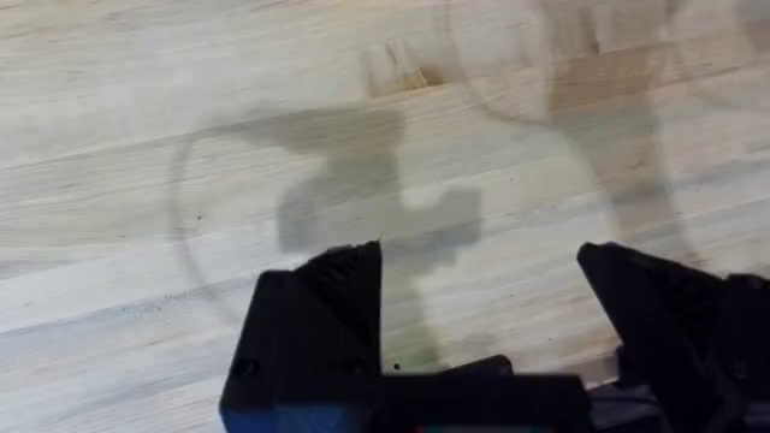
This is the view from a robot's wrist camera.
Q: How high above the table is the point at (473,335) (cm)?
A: Its height is 0.0 centimetres.
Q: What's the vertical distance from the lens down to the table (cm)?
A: The camera is at 41.9 centimetres.
